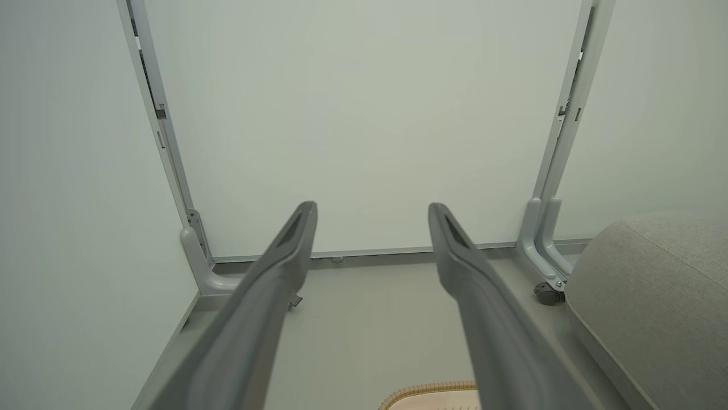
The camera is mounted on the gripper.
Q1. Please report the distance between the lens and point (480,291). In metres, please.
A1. The camera is 0.071 m from point (480,291).

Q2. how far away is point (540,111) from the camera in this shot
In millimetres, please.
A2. I'd estimate 709 mm.

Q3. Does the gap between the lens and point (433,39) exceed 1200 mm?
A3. no

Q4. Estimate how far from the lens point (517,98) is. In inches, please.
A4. About 27.1 in from the camera.

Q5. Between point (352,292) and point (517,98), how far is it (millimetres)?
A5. Roughly 668 mm in a straight line.

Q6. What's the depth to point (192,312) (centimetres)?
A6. Around 71.1 cm.

